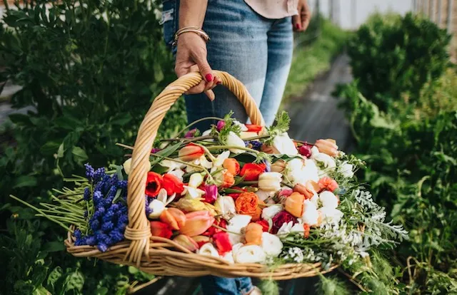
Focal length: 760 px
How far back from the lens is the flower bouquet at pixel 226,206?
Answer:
5 ft
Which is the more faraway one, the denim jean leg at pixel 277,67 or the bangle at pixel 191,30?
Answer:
the denim jean leg
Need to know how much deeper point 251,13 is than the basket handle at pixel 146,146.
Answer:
1 ft
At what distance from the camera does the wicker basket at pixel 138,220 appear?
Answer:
4 ft
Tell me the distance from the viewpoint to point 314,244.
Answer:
4 ft
